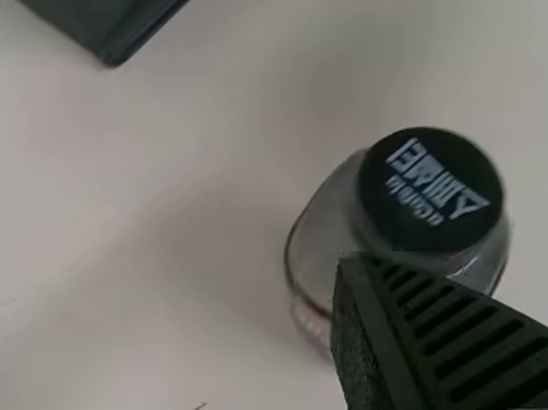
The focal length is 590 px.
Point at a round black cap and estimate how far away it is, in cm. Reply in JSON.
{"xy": [431, 190], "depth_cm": 15.5}
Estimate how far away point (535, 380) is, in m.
0.08
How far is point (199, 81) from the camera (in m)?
0.36
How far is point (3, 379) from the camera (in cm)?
31.3
